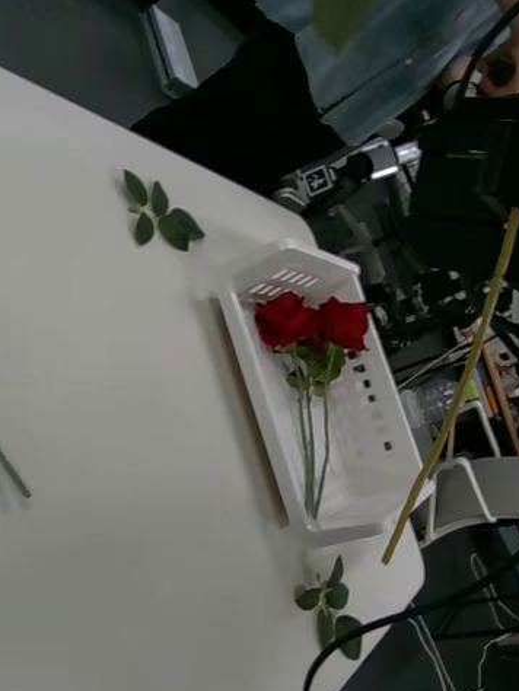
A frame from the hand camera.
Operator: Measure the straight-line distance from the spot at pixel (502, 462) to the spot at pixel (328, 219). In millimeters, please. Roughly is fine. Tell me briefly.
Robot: Best guess: 2138 mm.
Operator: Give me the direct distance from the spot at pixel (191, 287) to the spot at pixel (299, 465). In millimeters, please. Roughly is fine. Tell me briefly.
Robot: The distance is about 270 mm.
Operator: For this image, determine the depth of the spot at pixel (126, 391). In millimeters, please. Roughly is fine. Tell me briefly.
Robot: It's 543 mm away.
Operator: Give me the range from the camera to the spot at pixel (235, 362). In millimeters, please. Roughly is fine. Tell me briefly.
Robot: Maybe 737 mm.
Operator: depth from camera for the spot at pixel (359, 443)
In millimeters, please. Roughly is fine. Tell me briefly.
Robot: Depth: 883 mm.
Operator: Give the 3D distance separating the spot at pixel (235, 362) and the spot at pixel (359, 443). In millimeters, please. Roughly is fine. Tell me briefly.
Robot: approx 269 mm
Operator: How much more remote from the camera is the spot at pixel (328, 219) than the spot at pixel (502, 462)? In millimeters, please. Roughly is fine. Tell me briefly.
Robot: Something like 1698 mm.
